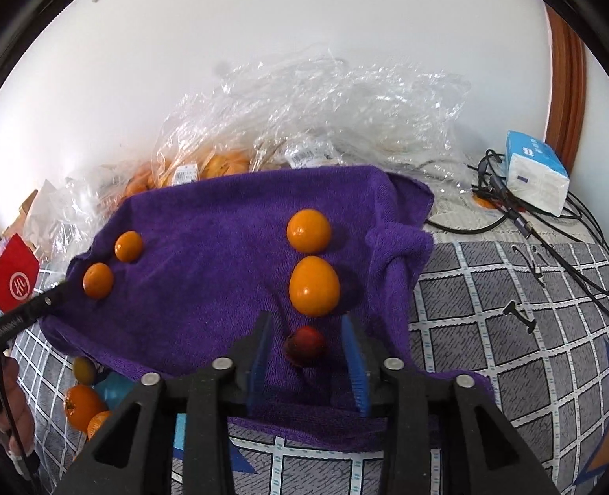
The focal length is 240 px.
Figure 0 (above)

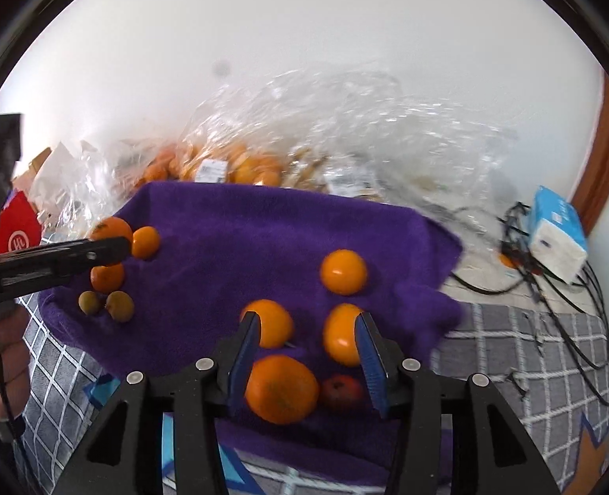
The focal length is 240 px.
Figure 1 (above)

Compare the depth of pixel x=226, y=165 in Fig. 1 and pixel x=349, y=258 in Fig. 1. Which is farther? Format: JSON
{"value": "pixel x=226, y=165 in Fig. 1"}
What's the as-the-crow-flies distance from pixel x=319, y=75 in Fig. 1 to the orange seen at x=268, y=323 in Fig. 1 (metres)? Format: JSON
{"value_m": 0.304}
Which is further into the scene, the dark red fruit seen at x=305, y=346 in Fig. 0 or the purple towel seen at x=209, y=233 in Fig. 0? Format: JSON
{"value": "purple towel"}
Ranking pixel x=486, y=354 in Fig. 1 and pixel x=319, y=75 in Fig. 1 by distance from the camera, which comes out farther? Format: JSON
{"value": "pixel x=319, y=75 in Fig. 1"}
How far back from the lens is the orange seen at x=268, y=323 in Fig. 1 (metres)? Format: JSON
{"value_m": 0.145}
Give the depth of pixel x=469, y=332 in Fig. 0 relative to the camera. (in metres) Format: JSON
{"value_m": 0.121}
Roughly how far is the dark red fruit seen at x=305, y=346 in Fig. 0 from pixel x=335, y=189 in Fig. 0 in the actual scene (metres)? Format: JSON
{"value_m": 0.147}
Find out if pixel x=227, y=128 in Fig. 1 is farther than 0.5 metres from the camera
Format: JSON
{"value": false}
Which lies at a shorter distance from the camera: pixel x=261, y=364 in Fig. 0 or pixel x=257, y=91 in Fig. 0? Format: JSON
{"value": "pixel x=261, y=364 in Fig. 0"}
